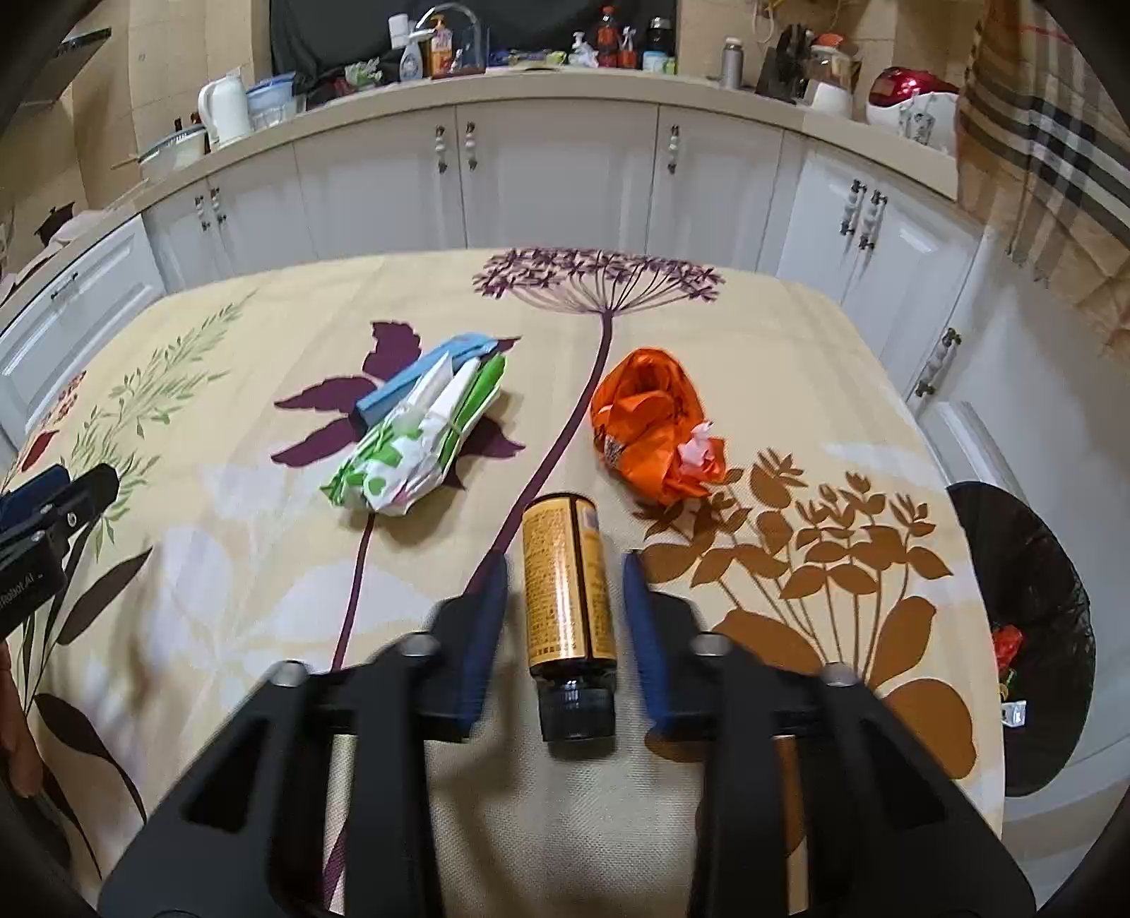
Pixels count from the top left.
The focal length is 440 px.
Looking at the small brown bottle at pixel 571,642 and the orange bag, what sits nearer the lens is the small brown bottle.
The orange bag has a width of 0.040 m.
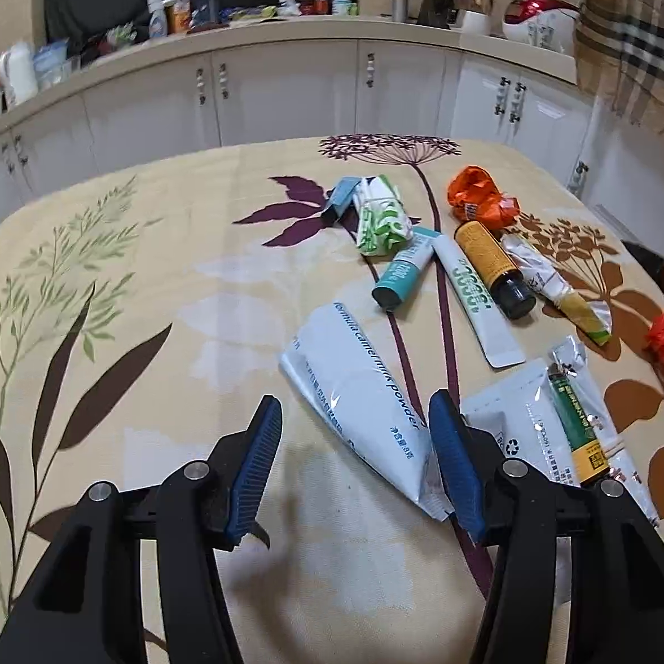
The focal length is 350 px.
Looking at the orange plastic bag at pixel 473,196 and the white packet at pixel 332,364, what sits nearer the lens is the white packet.
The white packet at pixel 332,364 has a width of 0.029 m.
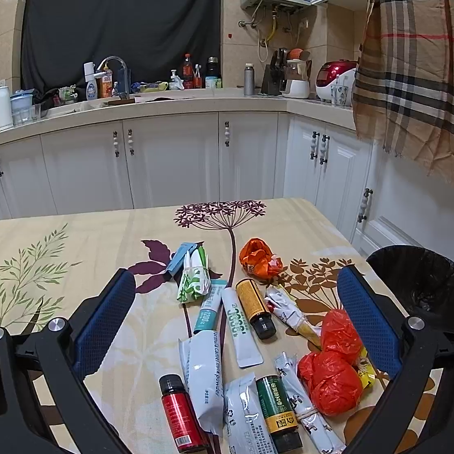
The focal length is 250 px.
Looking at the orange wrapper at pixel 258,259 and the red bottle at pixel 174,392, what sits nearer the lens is the red bottle.
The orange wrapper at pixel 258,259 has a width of 0.055 m.
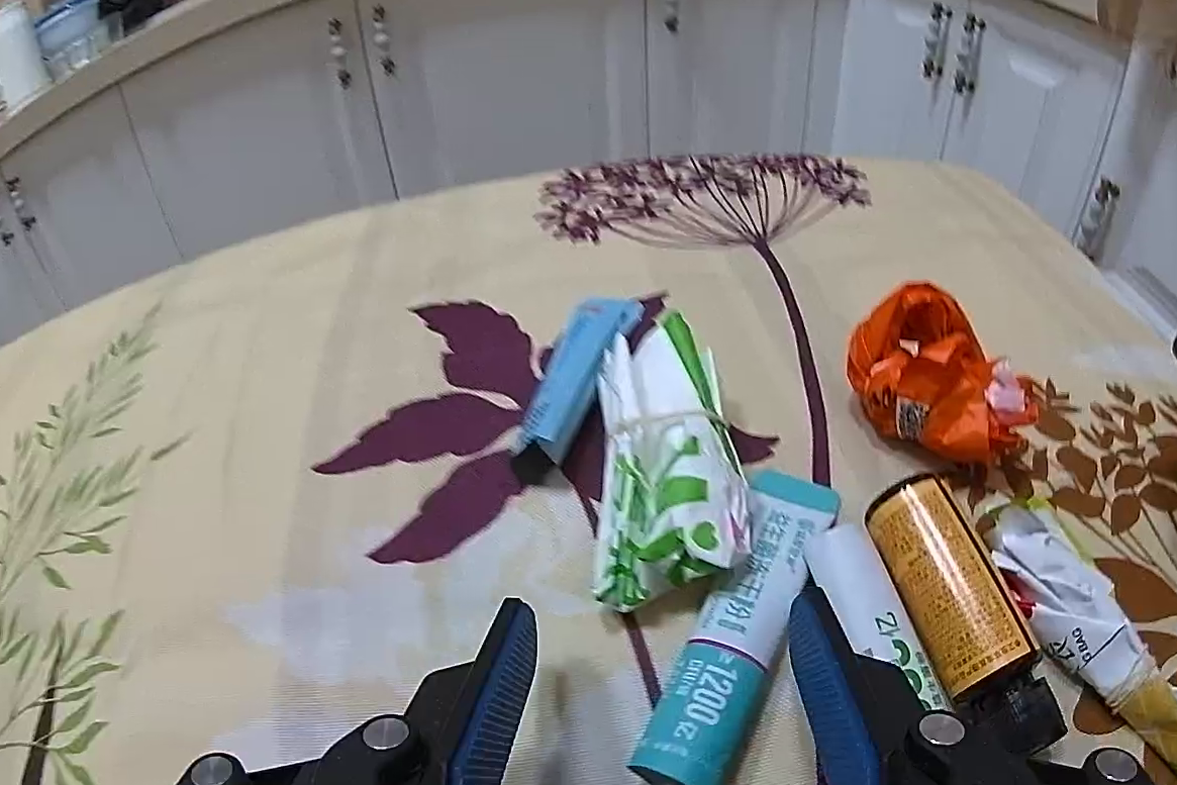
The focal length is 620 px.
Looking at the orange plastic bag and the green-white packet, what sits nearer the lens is the green-white packet.
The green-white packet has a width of 0.032 m.
